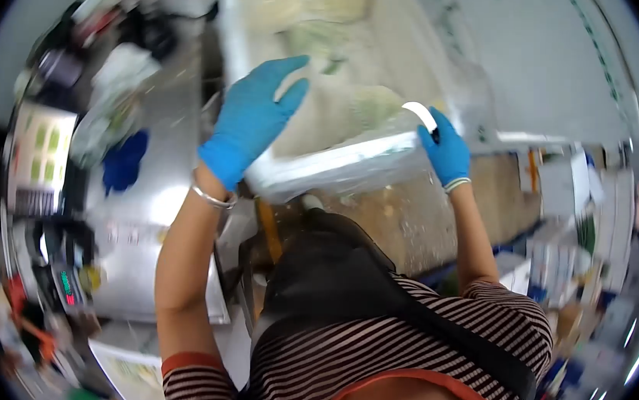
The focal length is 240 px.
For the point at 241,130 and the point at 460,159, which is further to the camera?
the point at 460,159

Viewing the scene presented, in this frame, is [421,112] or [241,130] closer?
[241,130]

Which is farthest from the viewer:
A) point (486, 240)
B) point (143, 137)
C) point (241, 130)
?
point (143, 137)

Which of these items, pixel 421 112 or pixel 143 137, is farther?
pixel 143 137

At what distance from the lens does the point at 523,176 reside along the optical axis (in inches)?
65.12

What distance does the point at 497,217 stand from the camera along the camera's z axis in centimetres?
151.0

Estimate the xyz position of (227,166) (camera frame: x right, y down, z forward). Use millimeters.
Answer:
(-88, -32, 214)

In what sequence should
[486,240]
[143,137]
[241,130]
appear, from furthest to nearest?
1. [143,137]
2. [486,240]
3. [241,130]

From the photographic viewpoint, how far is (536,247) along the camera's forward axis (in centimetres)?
153.8

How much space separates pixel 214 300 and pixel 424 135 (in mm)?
736

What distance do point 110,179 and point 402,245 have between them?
1.683 metres

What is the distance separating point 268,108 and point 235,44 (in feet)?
0.962

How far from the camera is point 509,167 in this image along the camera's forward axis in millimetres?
1564

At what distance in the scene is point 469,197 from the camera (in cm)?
37.0

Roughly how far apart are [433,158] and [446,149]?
0.032 m

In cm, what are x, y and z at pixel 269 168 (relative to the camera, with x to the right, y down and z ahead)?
(-8.1, -5.1, 38.0)

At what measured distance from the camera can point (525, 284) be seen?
46.86 inches

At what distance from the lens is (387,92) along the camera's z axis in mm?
587

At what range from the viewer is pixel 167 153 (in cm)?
58.0

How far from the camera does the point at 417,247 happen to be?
1.610 meters

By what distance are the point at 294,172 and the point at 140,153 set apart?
55.8cm

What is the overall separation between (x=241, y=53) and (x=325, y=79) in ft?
0.992

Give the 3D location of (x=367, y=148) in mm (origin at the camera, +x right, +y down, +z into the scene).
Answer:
(84, -90, 404)
